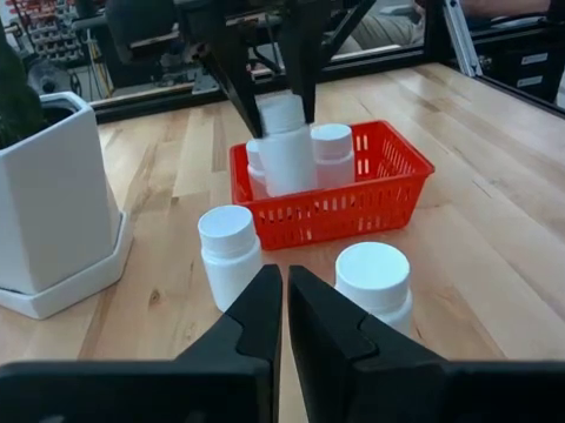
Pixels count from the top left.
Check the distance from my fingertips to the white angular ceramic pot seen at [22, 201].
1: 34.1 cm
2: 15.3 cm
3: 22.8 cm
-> 3
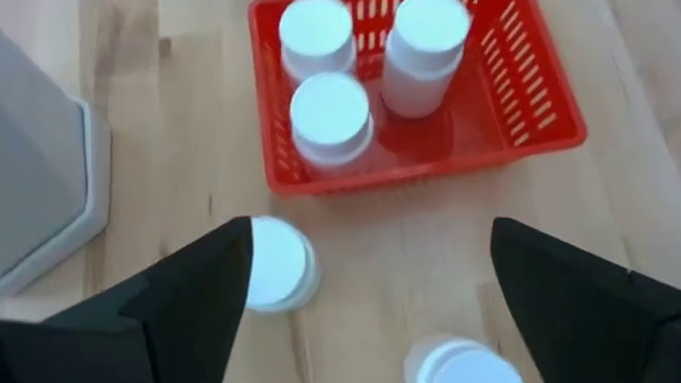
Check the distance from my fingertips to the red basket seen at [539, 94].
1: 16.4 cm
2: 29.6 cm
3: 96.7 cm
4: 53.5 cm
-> 1
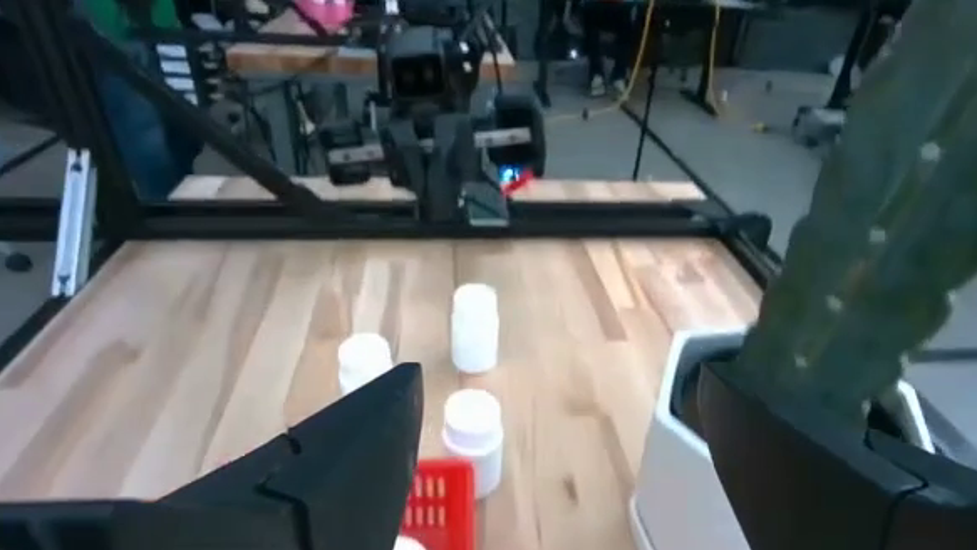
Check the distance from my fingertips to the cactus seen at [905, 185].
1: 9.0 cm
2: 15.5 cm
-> 2
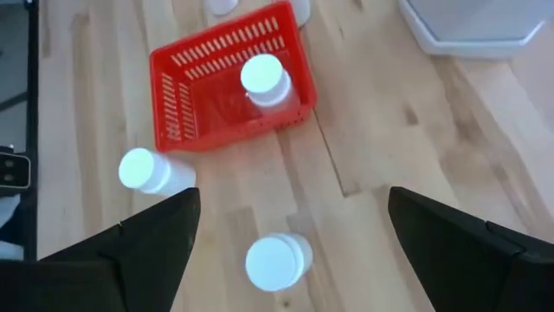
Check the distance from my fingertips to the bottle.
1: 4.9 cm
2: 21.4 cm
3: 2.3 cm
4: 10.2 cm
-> 4
